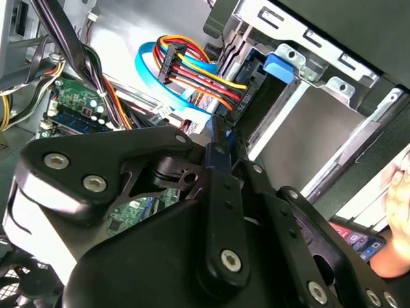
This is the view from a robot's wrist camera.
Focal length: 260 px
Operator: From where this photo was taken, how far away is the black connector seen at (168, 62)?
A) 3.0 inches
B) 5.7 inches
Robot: B)
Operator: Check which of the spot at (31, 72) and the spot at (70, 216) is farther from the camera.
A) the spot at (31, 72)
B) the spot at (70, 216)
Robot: A)
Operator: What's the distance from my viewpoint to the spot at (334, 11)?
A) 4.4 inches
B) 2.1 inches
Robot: A)
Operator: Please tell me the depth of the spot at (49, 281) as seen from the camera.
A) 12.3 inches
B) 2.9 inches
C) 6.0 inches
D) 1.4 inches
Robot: A)
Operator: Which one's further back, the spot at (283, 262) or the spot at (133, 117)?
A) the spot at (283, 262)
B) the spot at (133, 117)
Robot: B)
